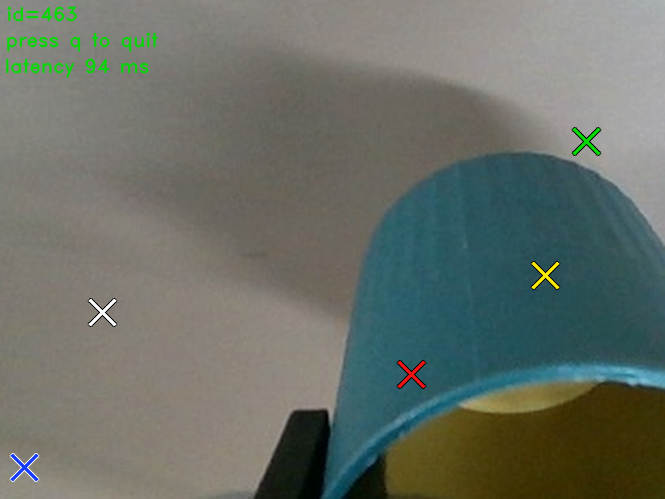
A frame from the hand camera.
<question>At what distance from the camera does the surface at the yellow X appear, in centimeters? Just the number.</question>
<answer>13.2</answer>
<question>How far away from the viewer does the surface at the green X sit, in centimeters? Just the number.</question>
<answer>25.8</answer>
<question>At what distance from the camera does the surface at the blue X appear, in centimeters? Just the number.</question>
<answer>35.5</answer>
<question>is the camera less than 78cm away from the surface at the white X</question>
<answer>yes</answer>
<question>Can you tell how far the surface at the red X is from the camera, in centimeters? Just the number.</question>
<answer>12.4</answer>
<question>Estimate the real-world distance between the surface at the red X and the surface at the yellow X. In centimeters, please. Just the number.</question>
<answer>2.7</answer>
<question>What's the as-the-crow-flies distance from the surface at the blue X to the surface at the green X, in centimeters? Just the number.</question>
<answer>25.5</answer>
